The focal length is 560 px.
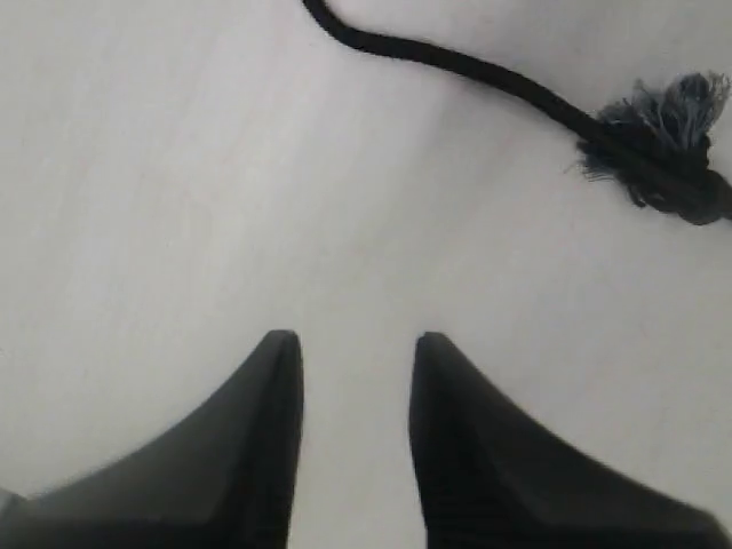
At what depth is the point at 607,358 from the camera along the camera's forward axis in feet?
0.842

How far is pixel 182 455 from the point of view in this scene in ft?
0.225

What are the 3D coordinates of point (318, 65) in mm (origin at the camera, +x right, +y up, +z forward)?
(-18, 73, 226)

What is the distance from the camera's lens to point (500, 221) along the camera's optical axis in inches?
9.39

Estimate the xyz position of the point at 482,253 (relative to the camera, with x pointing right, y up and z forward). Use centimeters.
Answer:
(5.2, -0.2, 24.7)

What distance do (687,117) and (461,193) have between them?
8.6cm

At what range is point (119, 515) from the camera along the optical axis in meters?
0.053

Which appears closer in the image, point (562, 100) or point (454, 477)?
point (454, 477)

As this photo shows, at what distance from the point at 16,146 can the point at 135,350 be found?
0.399 ft

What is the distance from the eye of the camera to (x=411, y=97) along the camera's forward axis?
0.224 metres

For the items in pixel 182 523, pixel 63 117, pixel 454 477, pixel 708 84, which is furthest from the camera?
pixel 63 117

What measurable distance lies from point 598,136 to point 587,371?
11.1 centimetres

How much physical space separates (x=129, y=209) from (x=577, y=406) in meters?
0.236

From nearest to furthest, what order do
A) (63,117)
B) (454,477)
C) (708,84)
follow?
(454,477)
(708,84)
(63,117)

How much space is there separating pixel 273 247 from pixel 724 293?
0.639ft

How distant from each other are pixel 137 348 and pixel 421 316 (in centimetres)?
16.4

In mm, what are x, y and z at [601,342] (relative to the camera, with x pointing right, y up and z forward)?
(106, -42, 254)

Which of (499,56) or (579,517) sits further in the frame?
(499,56)

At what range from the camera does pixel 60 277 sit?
1.002ft

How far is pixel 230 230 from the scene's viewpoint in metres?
0.269

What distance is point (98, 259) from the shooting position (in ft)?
0.965

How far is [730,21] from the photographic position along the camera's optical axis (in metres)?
0.191
